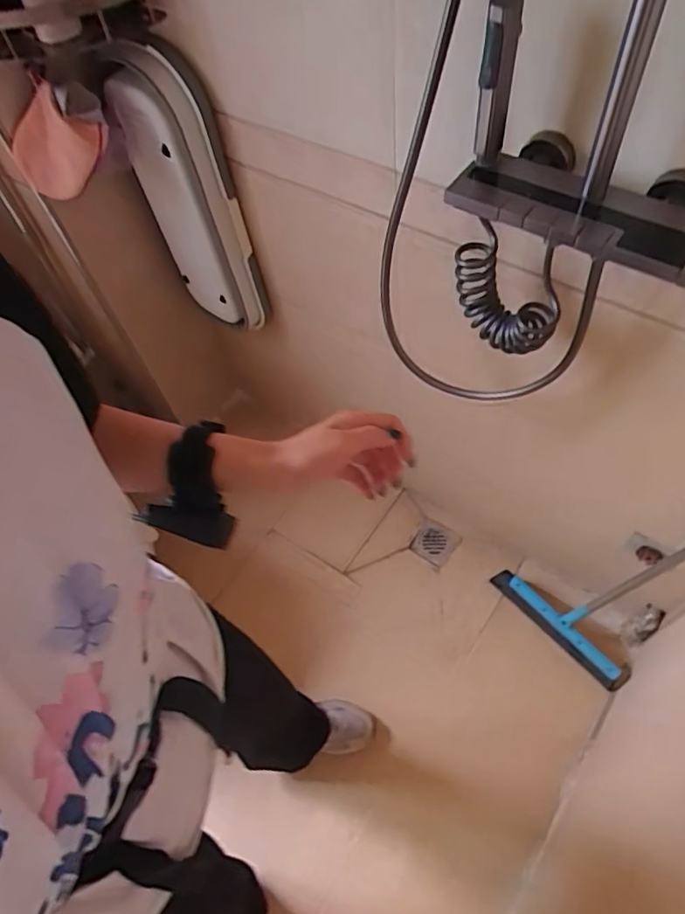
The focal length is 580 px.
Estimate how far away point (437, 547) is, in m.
1.492
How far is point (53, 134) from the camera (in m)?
0.852
